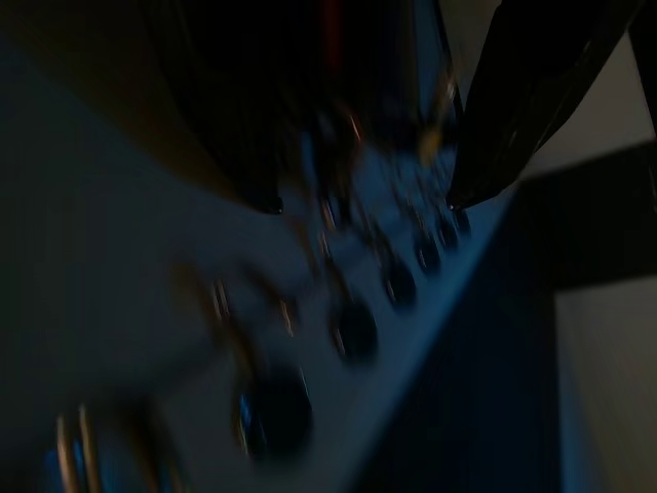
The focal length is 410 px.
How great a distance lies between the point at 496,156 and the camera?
8.6cm

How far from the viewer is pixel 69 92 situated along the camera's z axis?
0.238ft

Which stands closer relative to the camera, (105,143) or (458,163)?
(105,143)

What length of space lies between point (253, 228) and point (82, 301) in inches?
1.65

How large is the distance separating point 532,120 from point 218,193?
68mm

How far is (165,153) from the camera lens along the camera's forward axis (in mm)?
86

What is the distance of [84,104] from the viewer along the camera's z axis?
0.244 feet

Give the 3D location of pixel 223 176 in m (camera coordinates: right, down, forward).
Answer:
(-0.025, -0.019, 0.097)

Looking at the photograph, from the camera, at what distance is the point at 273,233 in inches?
4.14

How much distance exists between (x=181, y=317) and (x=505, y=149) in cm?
7.5

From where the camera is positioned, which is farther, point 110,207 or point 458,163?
point 458,163

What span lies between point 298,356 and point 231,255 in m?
0.031

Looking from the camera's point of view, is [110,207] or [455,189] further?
[455,189]

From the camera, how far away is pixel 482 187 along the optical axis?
9.5 centimetres

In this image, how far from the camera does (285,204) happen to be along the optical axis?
0.109 m

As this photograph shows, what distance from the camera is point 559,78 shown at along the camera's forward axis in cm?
6.9

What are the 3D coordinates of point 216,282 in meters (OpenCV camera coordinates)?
(-0.025, 0.006, 0.089)

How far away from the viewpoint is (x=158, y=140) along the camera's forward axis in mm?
85

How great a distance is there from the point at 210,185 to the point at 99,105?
1.07 inches

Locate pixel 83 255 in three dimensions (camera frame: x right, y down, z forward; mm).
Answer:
(-43, 0, 70)
